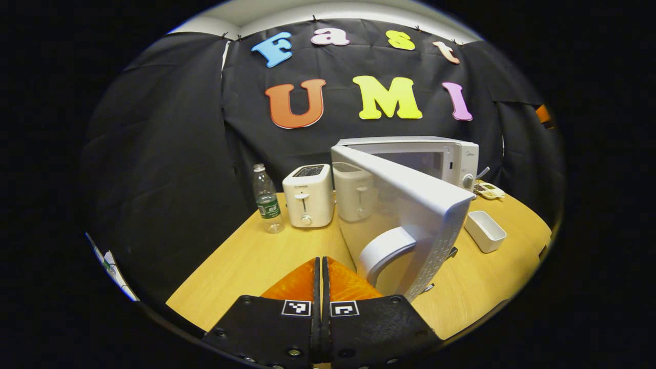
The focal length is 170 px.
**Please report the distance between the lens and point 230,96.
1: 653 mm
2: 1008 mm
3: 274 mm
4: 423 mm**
1

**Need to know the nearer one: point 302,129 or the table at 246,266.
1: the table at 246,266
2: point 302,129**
1

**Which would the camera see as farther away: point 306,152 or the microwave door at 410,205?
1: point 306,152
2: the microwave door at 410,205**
1

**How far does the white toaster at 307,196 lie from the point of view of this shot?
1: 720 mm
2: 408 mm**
2

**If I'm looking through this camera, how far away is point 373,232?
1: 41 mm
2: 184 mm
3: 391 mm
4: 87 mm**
2

